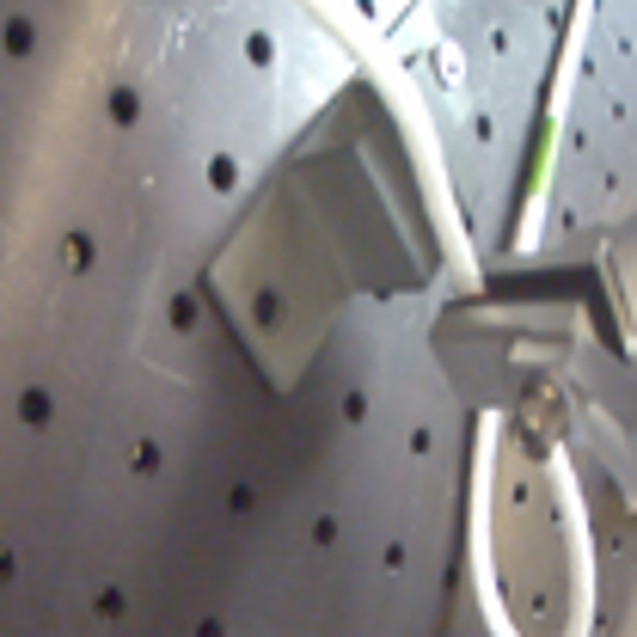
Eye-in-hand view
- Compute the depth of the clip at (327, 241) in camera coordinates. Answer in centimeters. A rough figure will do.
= 15
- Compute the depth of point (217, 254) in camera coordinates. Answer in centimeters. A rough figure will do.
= 13
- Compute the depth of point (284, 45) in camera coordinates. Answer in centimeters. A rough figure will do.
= 14
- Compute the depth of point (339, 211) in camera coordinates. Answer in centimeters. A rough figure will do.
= 14
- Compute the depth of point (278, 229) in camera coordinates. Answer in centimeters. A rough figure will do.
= 14
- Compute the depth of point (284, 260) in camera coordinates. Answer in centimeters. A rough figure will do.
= 14
